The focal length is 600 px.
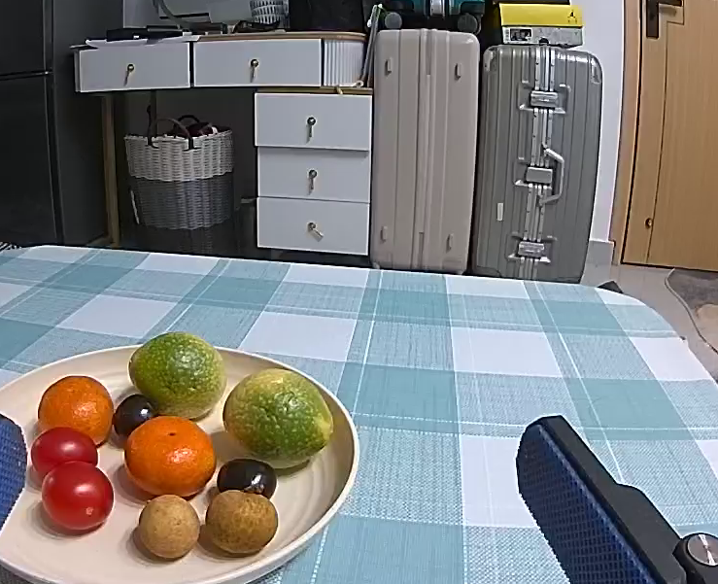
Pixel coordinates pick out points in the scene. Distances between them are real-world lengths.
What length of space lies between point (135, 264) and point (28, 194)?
163.2 centimetres

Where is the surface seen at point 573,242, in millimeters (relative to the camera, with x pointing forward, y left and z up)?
(1701, -645, 139)

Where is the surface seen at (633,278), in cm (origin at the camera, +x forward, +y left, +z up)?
(213.9, -106.9, 3.9)

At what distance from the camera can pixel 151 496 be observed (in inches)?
10.43

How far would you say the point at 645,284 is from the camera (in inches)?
81.83

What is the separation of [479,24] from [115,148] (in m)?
1.302

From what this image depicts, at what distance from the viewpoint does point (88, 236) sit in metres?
2.033

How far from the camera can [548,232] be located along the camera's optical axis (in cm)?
170.2

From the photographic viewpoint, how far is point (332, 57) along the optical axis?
1.683 metres

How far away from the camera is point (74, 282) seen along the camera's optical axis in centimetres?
52.8

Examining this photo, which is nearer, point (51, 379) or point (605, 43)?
point (51, 379)

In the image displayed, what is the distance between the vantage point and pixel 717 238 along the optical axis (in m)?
2.269

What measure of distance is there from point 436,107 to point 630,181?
106.2cm

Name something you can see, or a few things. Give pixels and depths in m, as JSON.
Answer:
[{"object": "teal checked tablecloth", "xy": [437, 361], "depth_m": 0.426}, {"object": "round cream dish", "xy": [292, 517], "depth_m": 0.262}]

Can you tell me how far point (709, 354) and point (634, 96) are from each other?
1.115 m

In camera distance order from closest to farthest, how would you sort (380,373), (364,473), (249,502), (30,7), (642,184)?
(249,502), (364,473), (380,373), (30,7), (642,184)

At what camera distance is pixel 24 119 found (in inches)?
70.13

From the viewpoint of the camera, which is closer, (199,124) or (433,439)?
(433,439)
